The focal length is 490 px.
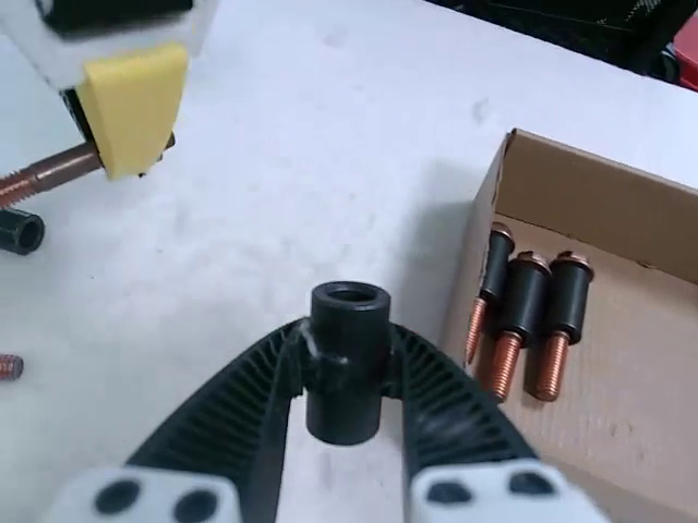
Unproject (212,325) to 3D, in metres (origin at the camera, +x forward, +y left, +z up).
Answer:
(0.191, 0.057, -0.025)

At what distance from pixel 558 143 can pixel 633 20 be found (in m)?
0.409

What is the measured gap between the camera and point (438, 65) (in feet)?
1.089

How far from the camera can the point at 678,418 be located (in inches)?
8.01

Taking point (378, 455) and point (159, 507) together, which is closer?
point (159, 507)

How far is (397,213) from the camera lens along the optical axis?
0.802ft

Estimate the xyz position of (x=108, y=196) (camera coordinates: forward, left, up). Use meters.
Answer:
(0.219, 0.111, 0.029)

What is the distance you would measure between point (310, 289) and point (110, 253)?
0.271 ft

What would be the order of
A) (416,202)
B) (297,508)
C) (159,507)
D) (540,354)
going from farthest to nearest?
(416,202) → (540,354) → (297,508) → (159,507)

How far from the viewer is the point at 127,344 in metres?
0.181

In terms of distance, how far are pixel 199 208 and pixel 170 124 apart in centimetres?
8.9

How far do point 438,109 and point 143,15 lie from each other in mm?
216

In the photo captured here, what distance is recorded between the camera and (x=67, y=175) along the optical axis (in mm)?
152

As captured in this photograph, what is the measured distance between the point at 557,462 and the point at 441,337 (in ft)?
0.204

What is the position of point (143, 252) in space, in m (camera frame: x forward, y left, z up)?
(0.205, 0.090, 0.004)

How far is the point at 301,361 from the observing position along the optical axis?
11.8 centimetres

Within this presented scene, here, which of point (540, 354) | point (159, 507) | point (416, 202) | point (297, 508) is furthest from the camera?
point (416, 202)

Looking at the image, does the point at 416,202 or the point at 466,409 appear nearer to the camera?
the point at 466,409

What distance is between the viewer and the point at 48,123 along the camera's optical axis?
240 millimetres

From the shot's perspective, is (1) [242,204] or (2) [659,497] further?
(1) [242,204]

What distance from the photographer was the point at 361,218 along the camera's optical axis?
23.8 centimetres

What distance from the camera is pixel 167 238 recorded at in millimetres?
212

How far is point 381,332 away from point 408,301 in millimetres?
98
